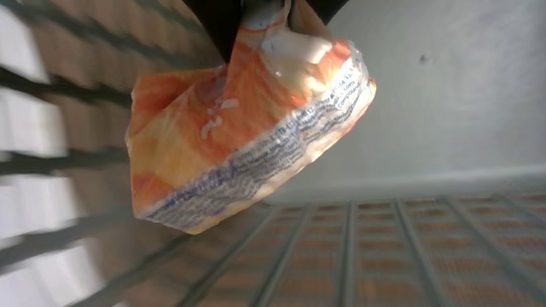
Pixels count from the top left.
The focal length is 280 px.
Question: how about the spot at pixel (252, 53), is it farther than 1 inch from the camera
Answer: Yes

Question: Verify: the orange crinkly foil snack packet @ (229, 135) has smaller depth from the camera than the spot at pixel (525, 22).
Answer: Yes

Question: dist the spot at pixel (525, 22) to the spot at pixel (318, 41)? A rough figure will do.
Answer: Roughly 10 inches

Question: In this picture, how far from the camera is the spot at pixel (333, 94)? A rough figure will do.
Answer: Roughly 3 inches

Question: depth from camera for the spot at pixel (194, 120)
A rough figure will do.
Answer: Roughly 3 inches

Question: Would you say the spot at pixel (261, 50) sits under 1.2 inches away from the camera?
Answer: No

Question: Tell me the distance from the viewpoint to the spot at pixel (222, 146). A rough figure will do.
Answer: Roughly 3 inches

